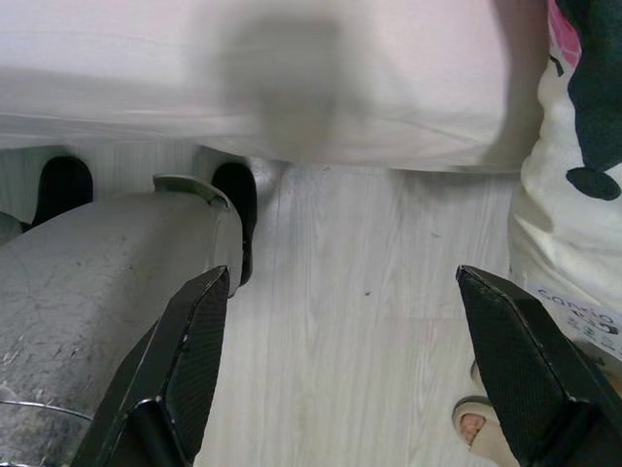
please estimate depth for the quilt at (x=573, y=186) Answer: About 16.9 cm from the camera.
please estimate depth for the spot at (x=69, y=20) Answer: About 15.4 cm from the camera.
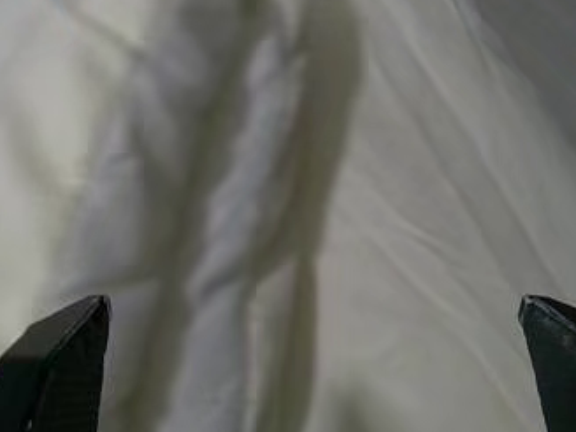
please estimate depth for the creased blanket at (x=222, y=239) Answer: About 18.9 cm from the camera.
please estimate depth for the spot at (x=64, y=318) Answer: About 10.3 cm from the camera.
